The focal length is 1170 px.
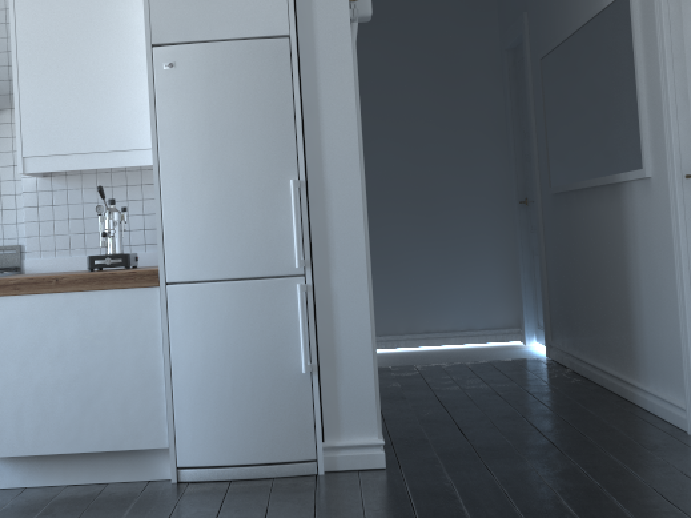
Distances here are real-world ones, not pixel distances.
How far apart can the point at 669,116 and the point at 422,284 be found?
469 centimetres

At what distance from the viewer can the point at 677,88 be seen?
17.0ft

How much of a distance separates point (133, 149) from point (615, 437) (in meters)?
2.48

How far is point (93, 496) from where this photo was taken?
466 centimetres

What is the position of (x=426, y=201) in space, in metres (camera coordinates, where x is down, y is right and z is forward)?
(-0.48, 0.66, 9.72)

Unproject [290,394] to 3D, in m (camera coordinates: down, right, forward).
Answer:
(0.55, -0.23, 4.83)

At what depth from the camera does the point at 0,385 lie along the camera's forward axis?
15.8 ft

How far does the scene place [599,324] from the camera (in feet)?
22.8

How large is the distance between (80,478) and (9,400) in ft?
1.45

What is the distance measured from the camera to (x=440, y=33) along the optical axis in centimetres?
970

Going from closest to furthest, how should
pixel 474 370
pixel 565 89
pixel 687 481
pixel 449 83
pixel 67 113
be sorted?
pixel 687 481 < pixel 67 113 < pixel 565 89 < pixel 474 370 < pixel 449 83

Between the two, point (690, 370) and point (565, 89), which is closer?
point (690, 370)

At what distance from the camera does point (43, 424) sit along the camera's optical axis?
4.83m

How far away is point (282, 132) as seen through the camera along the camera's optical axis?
15.8 ft

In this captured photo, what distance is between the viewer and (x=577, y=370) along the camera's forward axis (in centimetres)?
758

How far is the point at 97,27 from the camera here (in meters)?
5.11

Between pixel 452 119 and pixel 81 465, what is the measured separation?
18.3 feet

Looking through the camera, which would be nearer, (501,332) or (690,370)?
(690,370)

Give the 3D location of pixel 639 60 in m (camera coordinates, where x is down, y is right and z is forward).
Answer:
(-0.95, 1.40, 5.63)

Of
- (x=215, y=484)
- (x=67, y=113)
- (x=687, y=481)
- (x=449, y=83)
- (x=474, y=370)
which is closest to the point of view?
(x=687, y=481)

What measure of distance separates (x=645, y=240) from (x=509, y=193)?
3914 mm

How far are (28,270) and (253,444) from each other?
1488mm

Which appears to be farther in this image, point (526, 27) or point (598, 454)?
point (526, 27)
